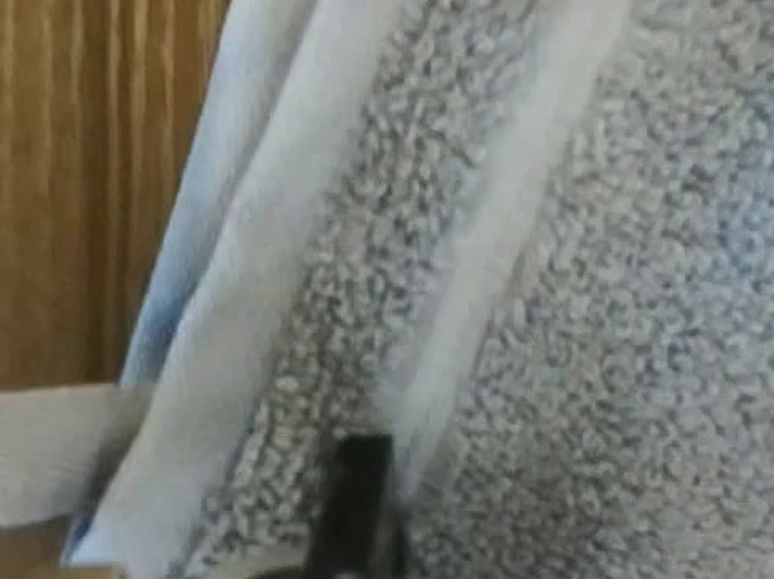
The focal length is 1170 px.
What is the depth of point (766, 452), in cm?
16.7
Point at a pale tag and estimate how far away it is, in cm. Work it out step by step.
Pixel: (24, 458)
Endpoints: (33, 390), (44, 523)
Size in the image = √((44 - 33)² + (523 - 390)²) = 133 px
Real size ≈ 1.9 cm
Depth = focal length × real size / size in the image = 1170 × 1.9 / 133 = 16.7 cm
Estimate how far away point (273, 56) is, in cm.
16.0
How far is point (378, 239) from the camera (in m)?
0.161
